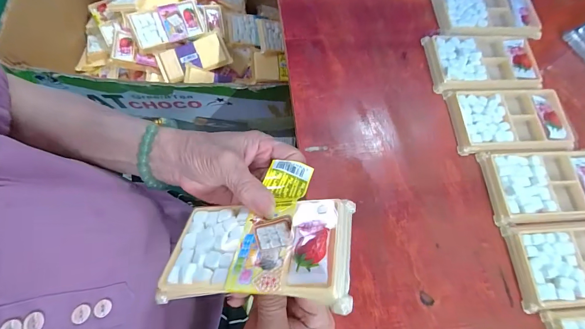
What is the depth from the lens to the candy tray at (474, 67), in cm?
36.8
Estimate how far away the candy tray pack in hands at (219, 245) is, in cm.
21.0
